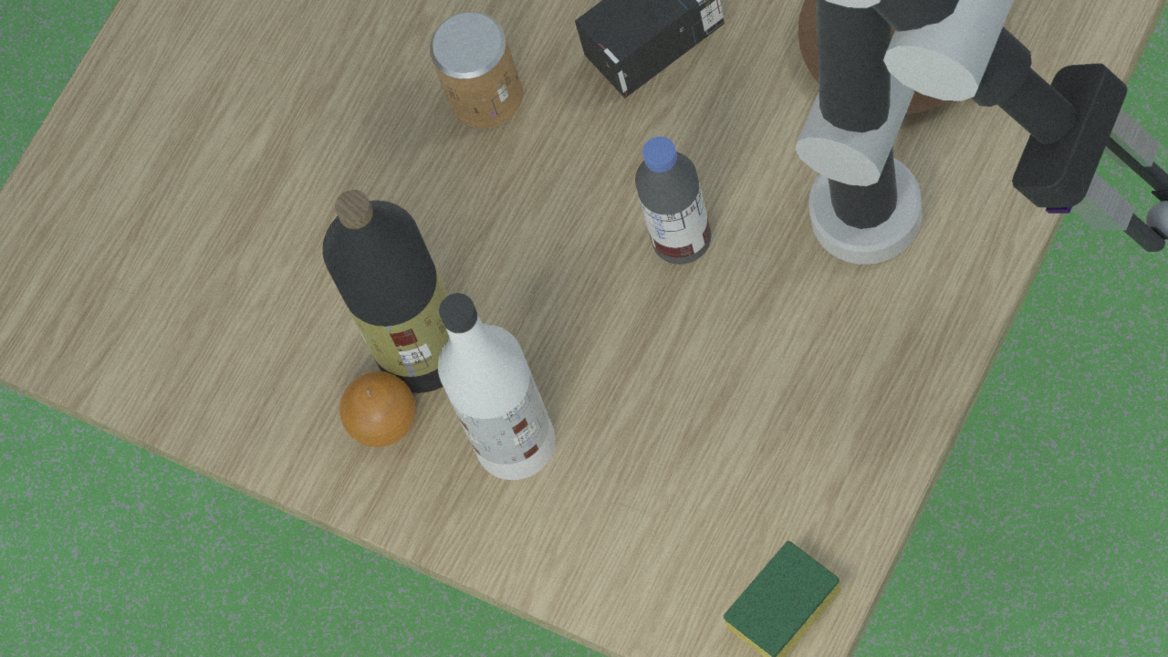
1. How far from the camera would you say the can near (476,69) is?
2.7m
2. How far would I have to move to get from the bottle near (672,203) to the point at (897,162) in a straight line?
0.2m
3. Is the separation between the sponge near (782,602) and the camera under 5m?
yep
4. What is the direct line distance between the can near (476,69) and the sponge near (782,602)?
0.6m
